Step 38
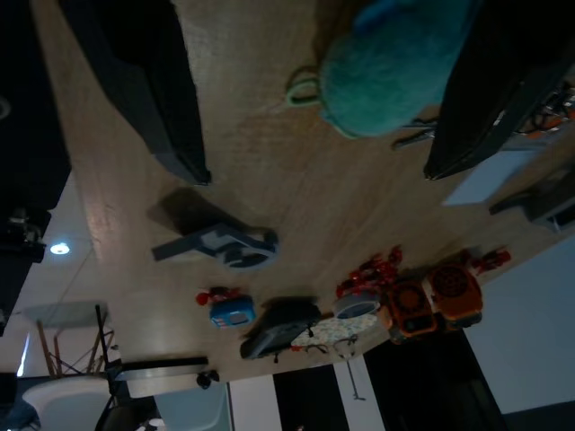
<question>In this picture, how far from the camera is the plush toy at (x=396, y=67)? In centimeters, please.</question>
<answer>Maybe 16.0 centimetres.</answer>
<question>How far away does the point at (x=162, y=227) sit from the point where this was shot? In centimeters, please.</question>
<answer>The camera is 32.1 centimetres from the point at (x=162, y=227).</answer>
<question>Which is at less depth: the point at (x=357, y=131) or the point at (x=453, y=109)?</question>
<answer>The point at (x=453, y=109) is closer.</answer>
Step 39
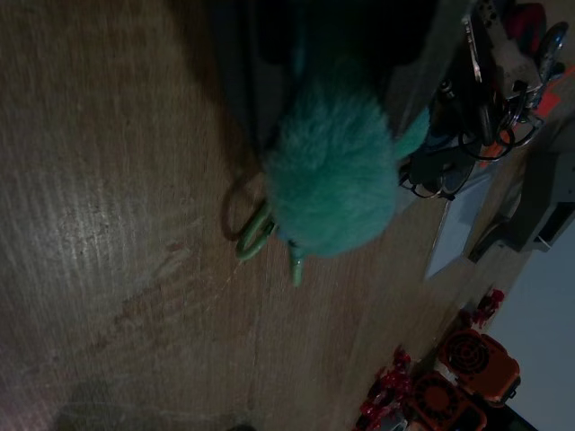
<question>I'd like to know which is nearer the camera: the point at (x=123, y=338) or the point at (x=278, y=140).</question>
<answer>Looks like the point at (x=278, y=140).</answer>
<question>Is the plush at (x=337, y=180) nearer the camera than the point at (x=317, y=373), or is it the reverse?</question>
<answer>Pretty sure it's the plush at (x=337, y=180).</answer>
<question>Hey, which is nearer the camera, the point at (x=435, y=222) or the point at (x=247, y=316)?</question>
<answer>The point at (x=247, y=316) is nearer.</answer>
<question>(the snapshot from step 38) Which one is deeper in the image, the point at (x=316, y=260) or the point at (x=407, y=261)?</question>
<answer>The point at (x=407, y=261) is further.</answer>
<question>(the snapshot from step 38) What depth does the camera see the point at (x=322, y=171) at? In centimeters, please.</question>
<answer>Roughly 29.9 centimetres.</answer>
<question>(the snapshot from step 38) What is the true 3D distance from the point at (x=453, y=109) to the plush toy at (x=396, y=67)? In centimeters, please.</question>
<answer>I get 7.9 centimetres.</answer>
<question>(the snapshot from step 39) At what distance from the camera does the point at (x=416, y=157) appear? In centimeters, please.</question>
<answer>18.0 centimetres or so.</answer>
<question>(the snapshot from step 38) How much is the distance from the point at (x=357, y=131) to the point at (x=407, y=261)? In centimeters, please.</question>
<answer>37.8 centimetres or so.</answer>
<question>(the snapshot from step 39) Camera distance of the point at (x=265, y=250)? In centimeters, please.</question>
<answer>I'd estimate 16.3 centimetres.</answer>
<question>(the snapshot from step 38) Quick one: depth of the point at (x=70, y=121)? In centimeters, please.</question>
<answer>Around 20.9 centimetres.</answer>
